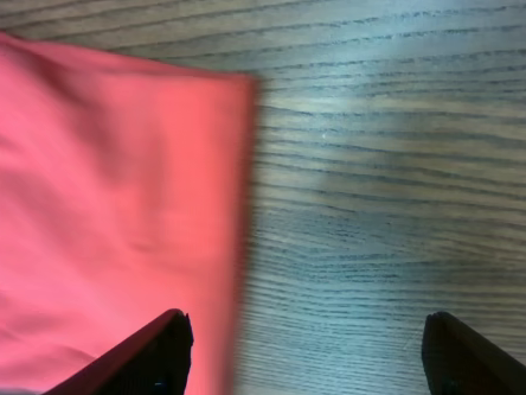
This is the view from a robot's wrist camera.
To bring the fingertips to the fabric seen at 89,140, the gripper must move 112 millimeters to the left, 13 millimeters up and 117 millimeters forward.
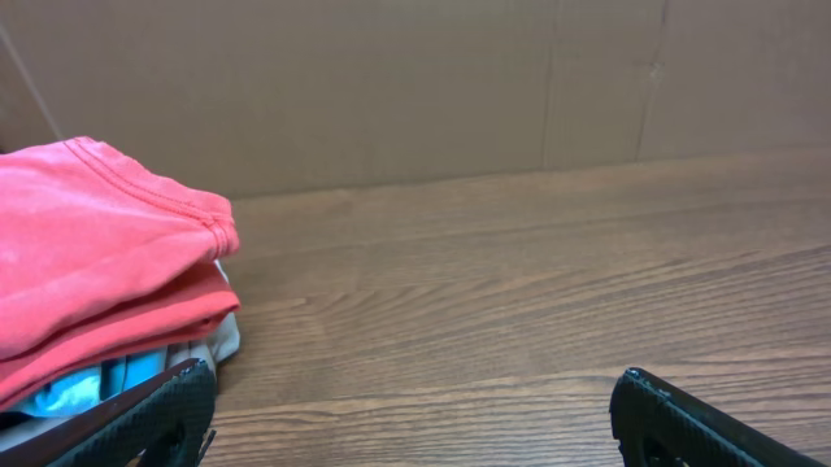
To bring the fingertips to the light blue garment seen at 94,383, the gripper must move 172 millimeters to the left, 98 millimeters down and 94 millimeters forward.
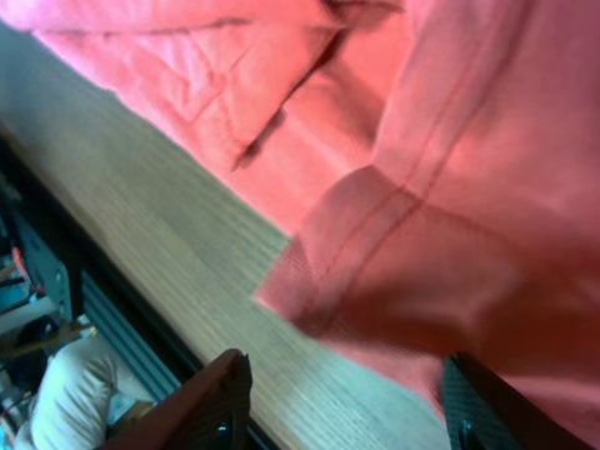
To bring the fingertips to the fabric seen at 500,138, the gripper must move 39 millimeters to the right, 49 millimeters up and 29 millimeters forward.
